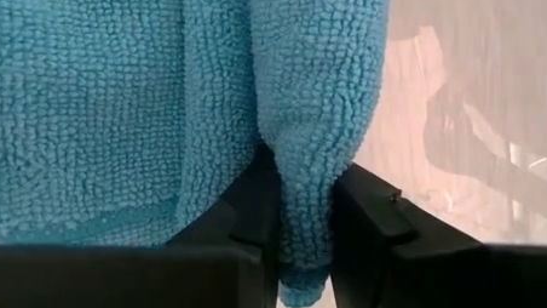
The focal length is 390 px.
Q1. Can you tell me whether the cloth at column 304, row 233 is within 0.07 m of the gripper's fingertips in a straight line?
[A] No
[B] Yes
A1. [B]

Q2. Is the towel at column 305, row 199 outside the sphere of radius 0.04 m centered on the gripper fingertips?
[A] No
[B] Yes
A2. [A]

